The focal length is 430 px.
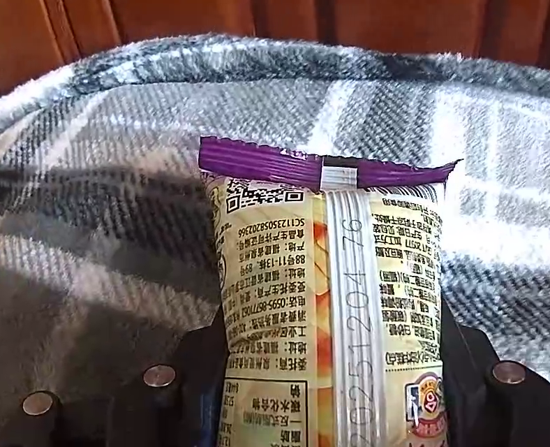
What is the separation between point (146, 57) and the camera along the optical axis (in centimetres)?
26.7

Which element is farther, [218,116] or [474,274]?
[218,116]

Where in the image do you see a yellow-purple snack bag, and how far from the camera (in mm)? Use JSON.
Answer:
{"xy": [333, 329], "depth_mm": 81}

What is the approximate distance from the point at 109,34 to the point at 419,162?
0.746ft

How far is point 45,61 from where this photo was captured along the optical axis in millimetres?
284

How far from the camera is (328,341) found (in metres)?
0.08

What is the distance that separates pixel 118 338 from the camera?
0.506 ft

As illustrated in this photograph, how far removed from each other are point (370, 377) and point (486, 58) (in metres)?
0.24

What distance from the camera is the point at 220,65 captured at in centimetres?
25.8

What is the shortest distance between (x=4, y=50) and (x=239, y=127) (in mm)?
232

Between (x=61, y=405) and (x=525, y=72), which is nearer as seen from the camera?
(x=61, y=405)

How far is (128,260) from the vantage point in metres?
0.18

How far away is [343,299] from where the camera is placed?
0.08m

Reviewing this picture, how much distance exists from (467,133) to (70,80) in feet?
0.88

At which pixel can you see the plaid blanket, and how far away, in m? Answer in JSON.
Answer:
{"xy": [68, 245], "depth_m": 0.182}

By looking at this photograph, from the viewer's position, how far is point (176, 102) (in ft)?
0.81

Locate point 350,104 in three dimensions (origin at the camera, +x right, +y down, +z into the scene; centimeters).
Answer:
(4.2, -6.7, 23.4)

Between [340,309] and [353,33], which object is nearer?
[340,309]

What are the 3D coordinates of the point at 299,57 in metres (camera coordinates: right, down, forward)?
(0.013, -0.102, 0.253)
